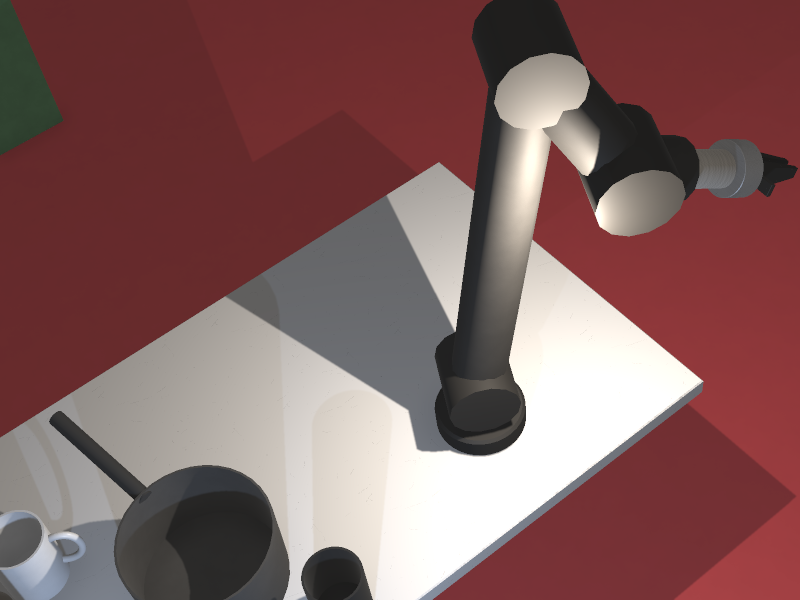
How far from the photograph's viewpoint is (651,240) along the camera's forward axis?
2821 millimetres

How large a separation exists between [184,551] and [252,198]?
5.216 ft

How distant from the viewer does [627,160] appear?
1204mm

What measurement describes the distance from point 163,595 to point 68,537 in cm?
14.2

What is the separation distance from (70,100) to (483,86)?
1161 mm

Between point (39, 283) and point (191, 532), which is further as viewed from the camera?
point (39, 283)

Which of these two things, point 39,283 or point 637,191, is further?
point 39,283

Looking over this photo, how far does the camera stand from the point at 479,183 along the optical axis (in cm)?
130.5

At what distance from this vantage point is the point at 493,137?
1.240 m

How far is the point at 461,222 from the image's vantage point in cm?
190.0

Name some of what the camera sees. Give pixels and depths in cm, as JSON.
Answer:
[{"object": "pot", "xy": [192, 531], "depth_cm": 160.1}]

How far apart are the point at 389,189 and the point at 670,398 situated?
148.6 cm

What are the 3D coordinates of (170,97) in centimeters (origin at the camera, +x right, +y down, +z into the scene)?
(-63.7, -56.2, 334.2)

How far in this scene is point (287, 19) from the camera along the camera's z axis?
350.2cm

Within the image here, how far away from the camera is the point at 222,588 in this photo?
60.76 inches

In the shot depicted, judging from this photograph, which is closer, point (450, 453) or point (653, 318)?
point (450, 453)

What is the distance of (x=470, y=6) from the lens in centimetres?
344.4

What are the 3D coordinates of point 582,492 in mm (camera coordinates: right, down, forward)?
(368, 388, 2426)
